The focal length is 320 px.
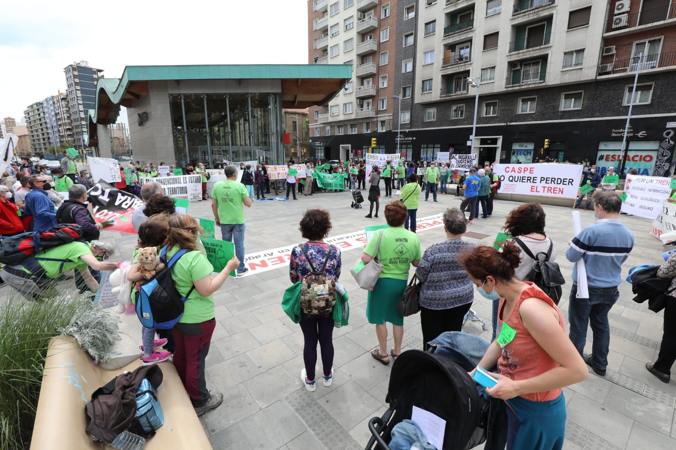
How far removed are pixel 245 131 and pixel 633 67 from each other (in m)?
28.1

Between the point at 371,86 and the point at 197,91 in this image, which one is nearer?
the point at 197,91

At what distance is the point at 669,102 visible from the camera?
21.9 m

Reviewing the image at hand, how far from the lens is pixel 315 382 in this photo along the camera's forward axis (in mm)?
3281

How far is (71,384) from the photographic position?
81.0 inches

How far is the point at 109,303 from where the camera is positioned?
3.78 m

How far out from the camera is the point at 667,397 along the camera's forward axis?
3.13m

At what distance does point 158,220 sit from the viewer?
2641 mm

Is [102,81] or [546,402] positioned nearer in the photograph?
[546,402]

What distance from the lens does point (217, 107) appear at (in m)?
21.6

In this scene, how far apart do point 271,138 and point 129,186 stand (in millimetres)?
9771

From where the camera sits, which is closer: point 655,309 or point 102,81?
point 655,309

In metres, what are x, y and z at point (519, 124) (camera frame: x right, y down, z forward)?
(16.55, -9.15, 29.19)

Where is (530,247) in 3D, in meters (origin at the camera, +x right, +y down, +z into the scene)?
(1.80, 0.21, 3.00)

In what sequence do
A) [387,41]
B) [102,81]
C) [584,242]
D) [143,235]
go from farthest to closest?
[387,41]
[102,81]
[584,242]
[143,235]

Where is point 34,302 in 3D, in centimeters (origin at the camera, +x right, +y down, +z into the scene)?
(-245, 63, 258)

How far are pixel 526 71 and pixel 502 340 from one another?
34.4 m

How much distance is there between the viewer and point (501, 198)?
1609 cm

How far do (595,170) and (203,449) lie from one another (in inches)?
733

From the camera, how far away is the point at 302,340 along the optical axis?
4047mm

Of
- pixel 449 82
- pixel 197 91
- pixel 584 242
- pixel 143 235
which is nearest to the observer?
pixel 143 235

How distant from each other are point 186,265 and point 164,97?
22.3m

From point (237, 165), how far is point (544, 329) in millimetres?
19812
